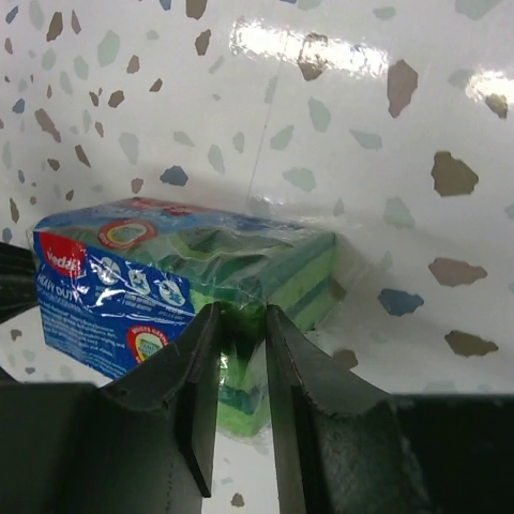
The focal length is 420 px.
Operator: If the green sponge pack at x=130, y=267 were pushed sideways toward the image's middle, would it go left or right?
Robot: Right.
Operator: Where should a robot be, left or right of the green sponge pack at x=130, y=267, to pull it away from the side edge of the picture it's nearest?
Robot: Right.
